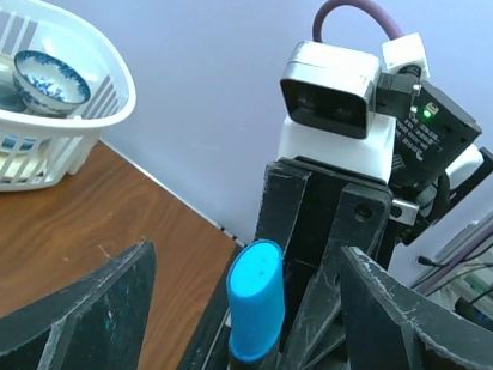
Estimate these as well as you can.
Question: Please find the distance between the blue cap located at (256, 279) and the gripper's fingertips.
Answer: Approx. 1.1 centimeters.

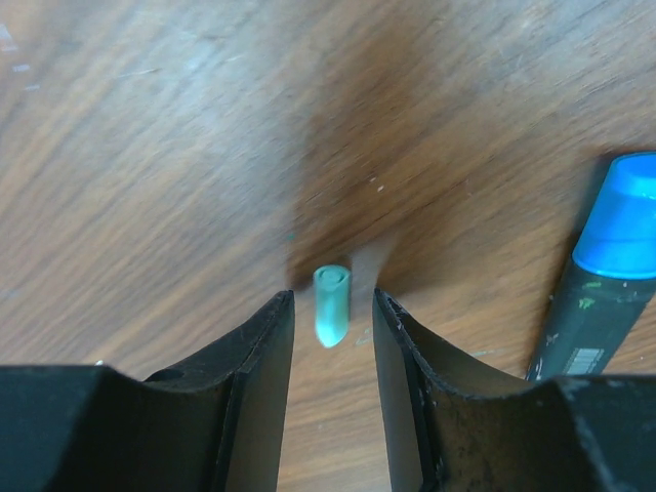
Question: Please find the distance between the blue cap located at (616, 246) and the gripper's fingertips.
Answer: Approx. 9.0 centimeters.

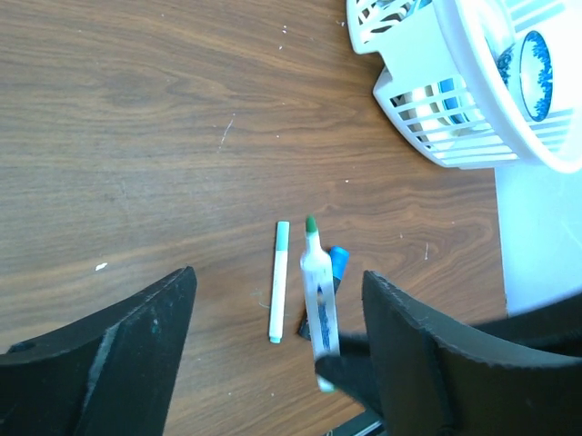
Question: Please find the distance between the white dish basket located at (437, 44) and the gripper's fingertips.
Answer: Approx. 31.7 centimeters.

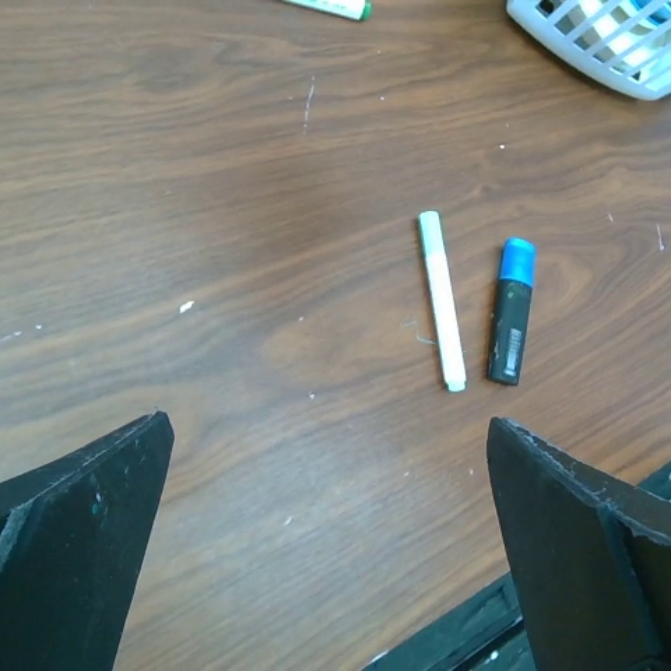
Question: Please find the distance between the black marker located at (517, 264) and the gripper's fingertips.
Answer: Approx. 28.2 centimeters.

